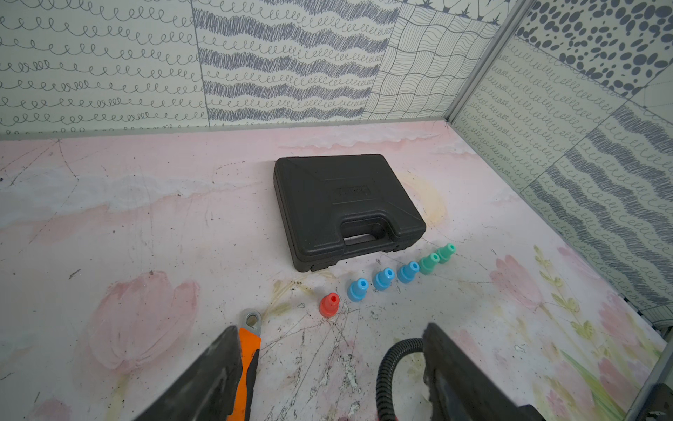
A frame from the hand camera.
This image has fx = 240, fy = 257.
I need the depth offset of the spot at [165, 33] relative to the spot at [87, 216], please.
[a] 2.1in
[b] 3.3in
[a]
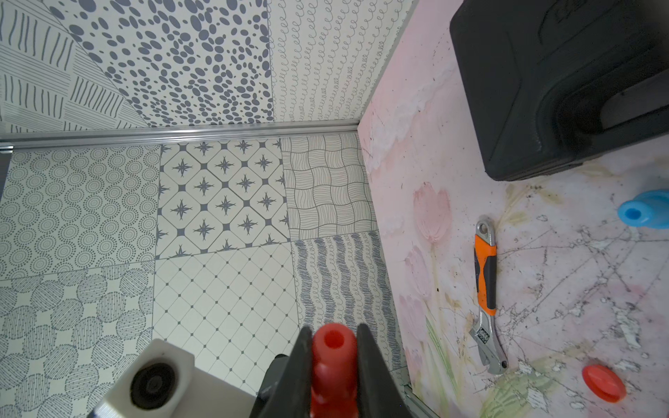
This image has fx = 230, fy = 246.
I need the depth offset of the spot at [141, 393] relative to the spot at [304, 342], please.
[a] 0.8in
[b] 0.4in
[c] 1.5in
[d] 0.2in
[c]
